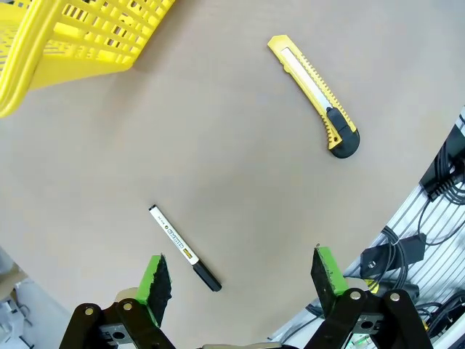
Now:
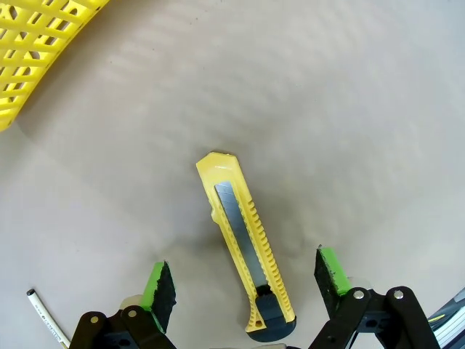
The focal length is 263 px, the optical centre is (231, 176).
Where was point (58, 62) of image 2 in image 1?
[161, 21]
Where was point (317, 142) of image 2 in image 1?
[322, 19]
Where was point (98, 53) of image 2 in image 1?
[190, 9]
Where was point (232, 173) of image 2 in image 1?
[288, 42]
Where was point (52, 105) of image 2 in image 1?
[164, 45]
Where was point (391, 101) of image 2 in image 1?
out of view
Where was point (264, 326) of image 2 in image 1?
[340, 139]
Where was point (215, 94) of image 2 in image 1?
[264, 11]
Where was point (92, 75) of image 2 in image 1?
[190, 21]
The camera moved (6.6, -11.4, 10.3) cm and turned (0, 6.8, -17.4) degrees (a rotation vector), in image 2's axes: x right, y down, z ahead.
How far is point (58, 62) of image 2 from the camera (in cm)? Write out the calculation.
Same point in image 1: (161, 21)
Lens distortion: too large to triangulate
Depth by eye ≈ 13.8 cm
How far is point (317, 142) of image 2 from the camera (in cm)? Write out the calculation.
Same point in image 1: (322, 19)
Lens distortion: too large to triangulate
Depth by eye ≈ 14.2 cm
